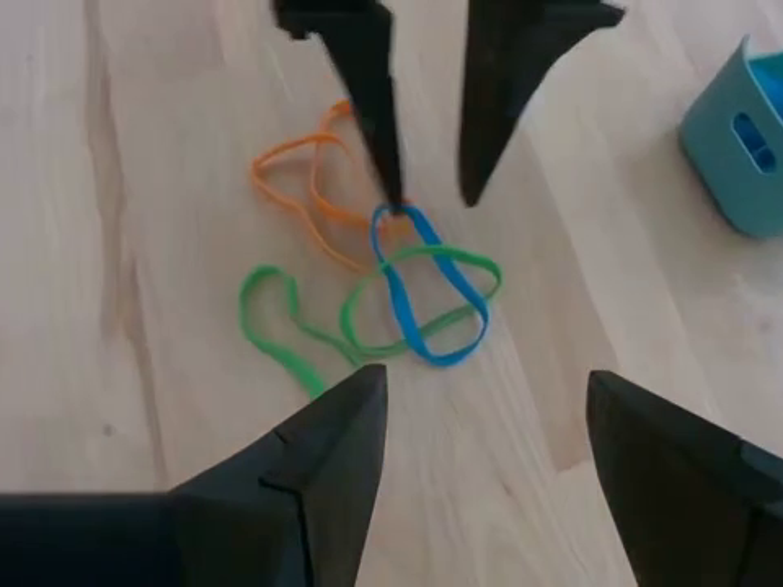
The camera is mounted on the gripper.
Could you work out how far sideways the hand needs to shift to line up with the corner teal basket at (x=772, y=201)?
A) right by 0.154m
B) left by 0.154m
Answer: A
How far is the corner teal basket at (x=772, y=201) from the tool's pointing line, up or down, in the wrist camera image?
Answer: up by 0.007m
